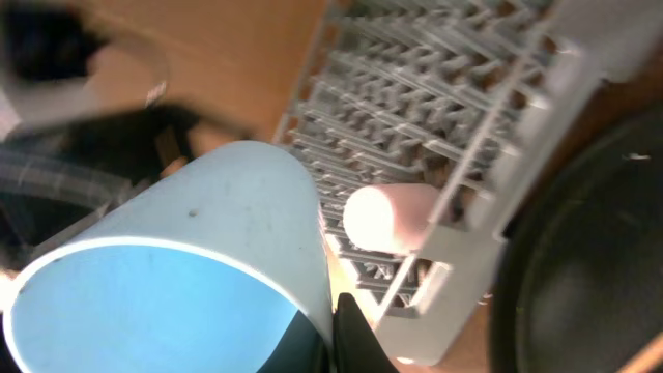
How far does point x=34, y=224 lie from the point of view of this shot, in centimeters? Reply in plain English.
Seen from the camera, point x=34, y=224 lies at a depth of 15 cm.

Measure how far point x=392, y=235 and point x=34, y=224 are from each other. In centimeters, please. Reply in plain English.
Measured point to point, point x=392, y=235 and point x=34, y=224 are 24 cm apart.

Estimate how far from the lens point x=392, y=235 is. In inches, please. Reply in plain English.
From the viewpoint of this photo, point x=392, y=235 is 12 in away.

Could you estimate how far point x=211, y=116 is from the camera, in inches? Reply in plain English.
Point x=211, y=116 lies at roughly 9 in from the camera.

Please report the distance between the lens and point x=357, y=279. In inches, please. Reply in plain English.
From the viewpoint of this photo, point x=357, y=279 is 18 in away.

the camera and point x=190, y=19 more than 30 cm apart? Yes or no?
Yes.

